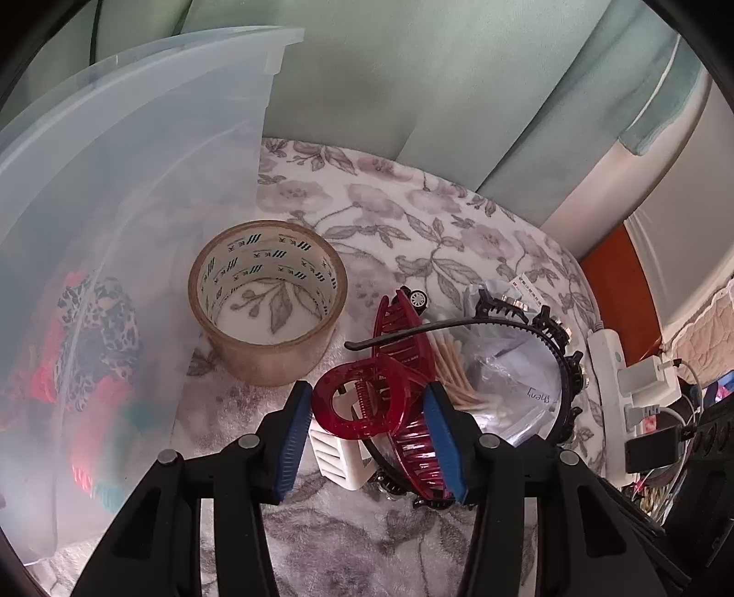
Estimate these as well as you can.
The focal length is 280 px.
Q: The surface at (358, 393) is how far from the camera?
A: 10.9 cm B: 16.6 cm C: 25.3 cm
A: A: 10.9 cm
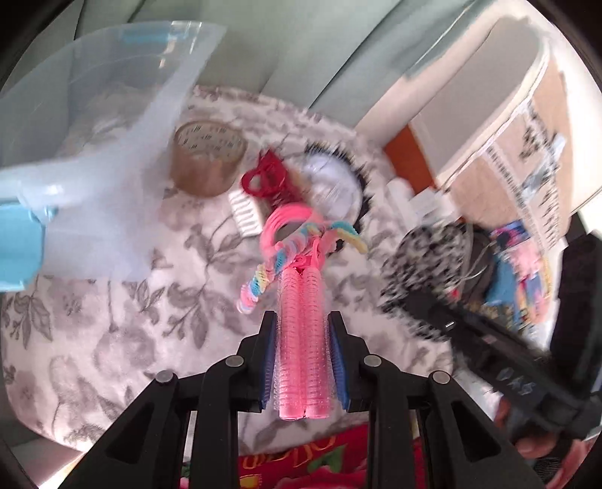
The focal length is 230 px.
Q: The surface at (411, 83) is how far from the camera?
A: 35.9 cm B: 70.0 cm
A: A: 35.9 cm
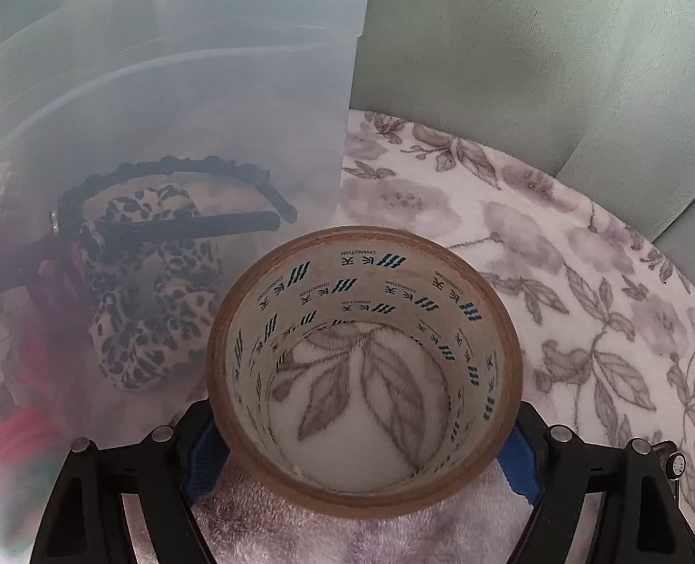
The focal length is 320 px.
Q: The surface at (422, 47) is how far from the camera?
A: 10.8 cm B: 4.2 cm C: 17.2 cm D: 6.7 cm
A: C: 17.2 cm
